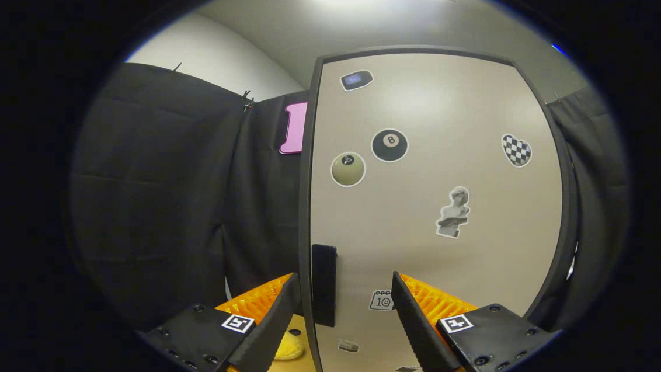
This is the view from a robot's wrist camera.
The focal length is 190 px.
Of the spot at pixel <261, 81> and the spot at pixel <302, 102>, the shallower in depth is the spot at pixel <302, 102>.
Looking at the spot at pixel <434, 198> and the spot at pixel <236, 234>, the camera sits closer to the spot at pixel <434, 198>.
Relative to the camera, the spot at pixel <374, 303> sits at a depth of 20 centimeters.
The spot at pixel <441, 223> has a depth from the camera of 18 centimeters.
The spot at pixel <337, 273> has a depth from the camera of 23 centimeters.
